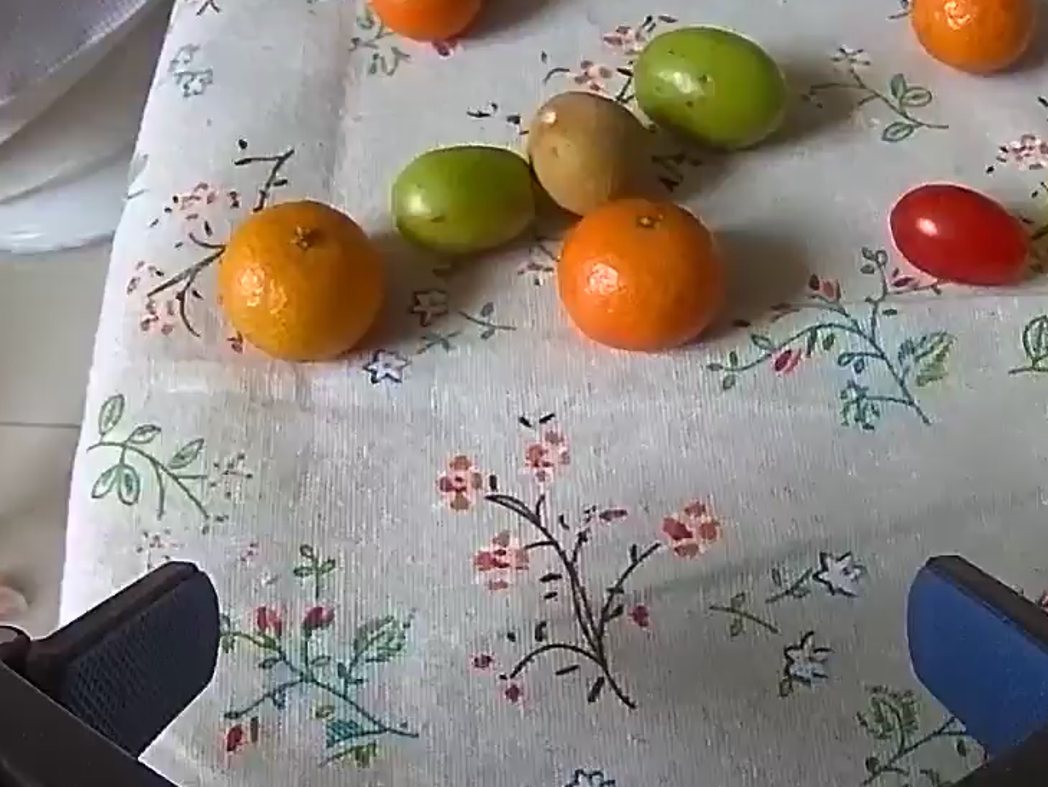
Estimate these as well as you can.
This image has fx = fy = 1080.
how wide would u say the orange located at column 639, row 269 is -> The orange located at column 639, row 269: about 0.033 m.
